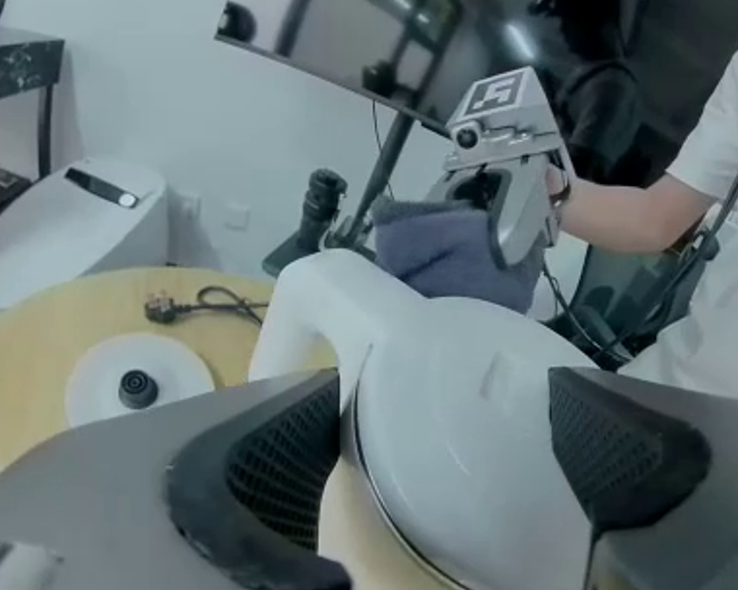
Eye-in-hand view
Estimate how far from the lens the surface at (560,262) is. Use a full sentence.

The distance between the camera and the surface at (560,262) comes out to 94.3 cm.

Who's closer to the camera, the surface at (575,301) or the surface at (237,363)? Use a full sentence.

Checking the surface at (575,301) against the surface at (237,363), the one with less depth is the surface at (237,363).

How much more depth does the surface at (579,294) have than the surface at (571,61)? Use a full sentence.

How much farther the surface at (579,294) is than the surface at (571,61) from the camera: 62.5 cm.

